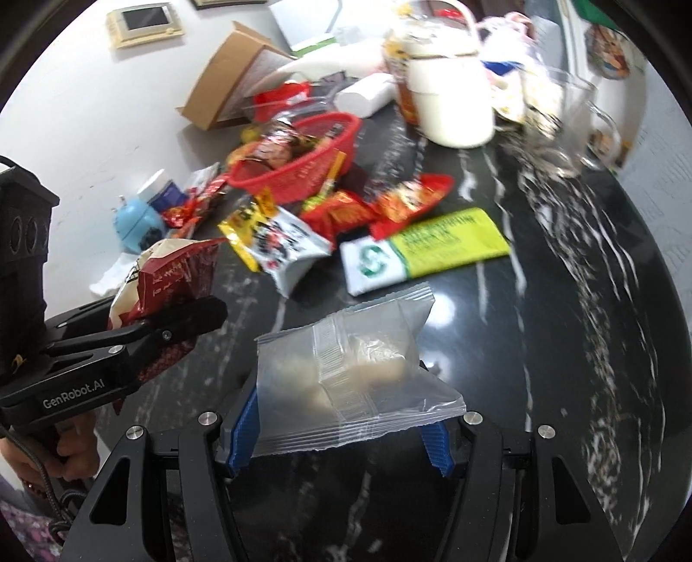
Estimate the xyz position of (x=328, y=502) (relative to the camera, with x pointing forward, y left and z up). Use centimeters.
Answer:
(12.0, 0.7, -12.0)

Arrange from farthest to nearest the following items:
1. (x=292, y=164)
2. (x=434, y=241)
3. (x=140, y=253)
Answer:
1. (x=140, y=253)
2. (x=292, y=164)
3. (x=434, y=241)

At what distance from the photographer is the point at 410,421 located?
0.075m

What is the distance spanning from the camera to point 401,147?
30.3 cm

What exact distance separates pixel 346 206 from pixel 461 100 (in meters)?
0.180

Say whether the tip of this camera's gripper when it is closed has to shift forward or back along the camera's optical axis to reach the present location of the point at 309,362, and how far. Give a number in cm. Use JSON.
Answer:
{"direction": "back", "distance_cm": 2.8}

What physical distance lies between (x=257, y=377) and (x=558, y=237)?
231 millimetres

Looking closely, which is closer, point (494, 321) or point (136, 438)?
point (136, 438)

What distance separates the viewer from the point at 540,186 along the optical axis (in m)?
0.191

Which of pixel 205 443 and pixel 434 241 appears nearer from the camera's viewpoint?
pixel 205 443

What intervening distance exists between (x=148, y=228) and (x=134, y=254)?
6.6 cm

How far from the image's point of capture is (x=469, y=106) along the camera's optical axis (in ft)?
0.682

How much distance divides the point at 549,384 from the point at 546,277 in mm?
76

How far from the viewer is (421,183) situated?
214 millimetres

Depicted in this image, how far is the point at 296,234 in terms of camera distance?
21.7 cm

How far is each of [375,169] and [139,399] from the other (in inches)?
15.02

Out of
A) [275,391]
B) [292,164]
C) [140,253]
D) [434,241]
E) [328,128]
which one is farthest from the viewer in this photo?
[140,253]

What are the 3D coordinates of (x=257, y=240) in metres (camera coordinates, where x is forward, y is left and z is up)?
(0.220, 0.072, 0.048)

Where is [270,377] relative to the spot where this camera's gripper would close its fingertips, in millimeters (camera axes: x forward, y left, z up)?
(-29, 29, 4)

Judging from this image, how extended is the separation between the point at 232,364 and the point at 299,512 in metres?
0.127

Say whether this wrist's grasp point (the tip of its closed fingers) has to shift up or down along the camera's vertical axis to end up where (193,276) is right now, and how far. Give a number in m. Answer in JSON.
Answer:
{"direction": "up", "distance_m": 0.046}

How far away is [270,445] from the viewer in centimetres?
8.7

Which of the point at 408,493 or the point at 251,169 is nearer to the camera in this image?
the point at 408,493

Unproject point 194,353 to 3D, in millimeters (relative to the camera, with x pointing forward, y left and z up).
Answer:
(224, 140, -56)

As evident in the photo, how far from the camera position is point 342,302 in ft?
0.648

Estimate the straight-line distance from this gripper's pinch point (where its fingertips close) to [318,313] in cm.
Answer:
7.6

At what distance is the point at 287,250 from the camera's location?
7.92 inches
